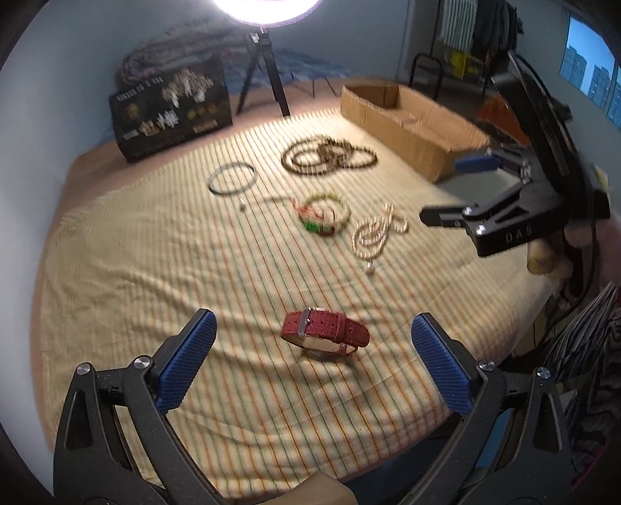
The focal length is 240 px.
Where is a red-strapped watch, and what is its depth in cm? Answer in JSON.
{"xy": [324, 333], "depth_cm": 14.7}
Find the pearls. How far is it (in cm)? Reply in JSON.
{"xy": [375, 233], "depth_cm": 26.0}
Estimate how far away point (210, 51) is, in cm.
31.2
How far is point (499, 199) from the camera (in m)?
0.12
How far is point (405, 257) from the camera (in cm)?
24.2
